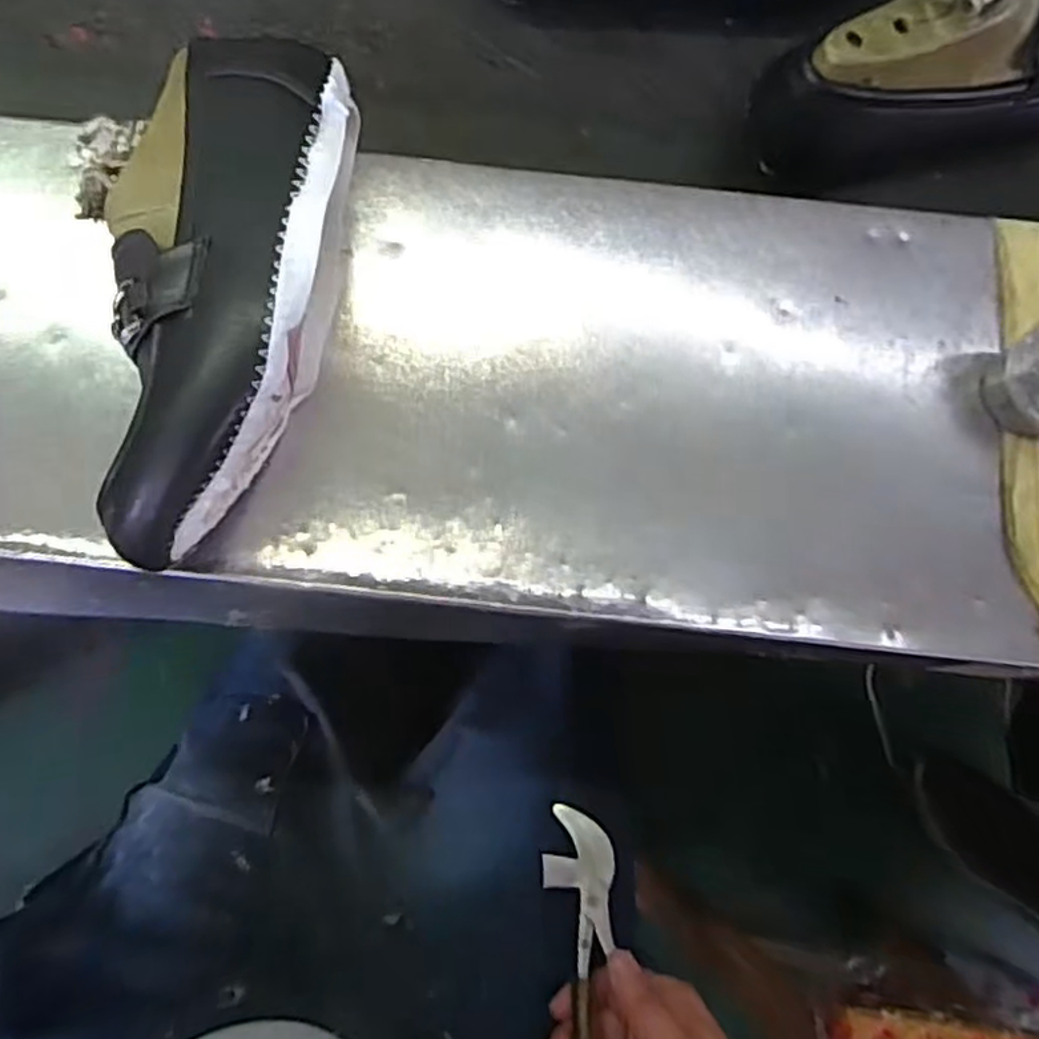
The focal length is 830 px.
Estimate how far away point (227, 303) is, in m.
0.33
